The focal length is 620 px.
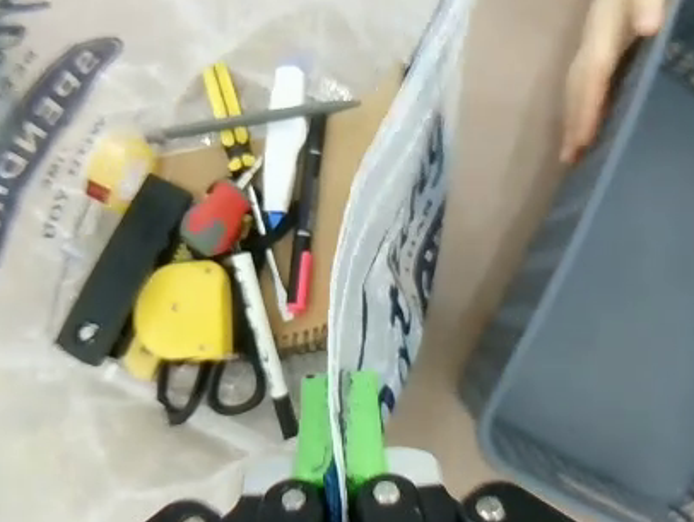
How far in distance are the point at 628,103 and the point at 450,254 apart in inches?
6.30

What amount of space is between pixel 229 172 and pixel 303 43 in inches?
3.43

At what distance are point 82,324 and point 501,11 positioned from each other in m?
0.363

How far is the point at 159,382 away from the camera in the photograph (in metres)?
0.367

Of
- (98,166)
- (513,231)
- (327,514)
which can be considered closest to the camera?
(327,514)

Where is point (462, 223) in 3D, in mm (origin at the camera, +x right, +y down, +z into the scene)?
(78, -25, 413)

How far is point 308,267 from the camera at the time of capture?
362 mm

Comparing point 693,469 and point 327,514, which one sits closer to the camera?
point 327,514

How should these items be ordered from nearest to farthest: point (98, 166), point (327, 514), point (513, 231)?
point (327, 514) → point (98, 166) → point (513, 231)

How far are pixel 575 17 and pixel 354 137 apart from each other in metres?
0.211

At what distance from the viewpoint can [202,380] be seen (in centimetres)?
36.7

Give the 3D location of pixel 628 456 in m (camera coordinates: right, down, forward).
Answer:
(0.196, 0.135, 0.387)

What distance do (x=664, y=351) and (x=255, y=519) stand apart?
0.384 m

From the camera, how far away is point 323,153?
0.359 metres

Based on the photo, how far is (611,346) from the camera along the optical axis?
398 mm

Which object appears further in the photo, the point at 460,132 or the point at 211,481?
the point at 460,132

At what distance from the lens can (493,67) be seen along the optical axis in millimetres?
428

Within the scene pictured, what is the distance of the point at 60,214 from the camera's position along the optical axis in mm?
310

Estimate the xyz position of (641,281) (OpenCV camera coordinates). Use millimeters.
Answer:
(207, 14, 403)

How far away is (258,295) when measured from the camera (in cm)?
35.5

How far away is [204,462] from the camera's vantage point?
14.00 inches
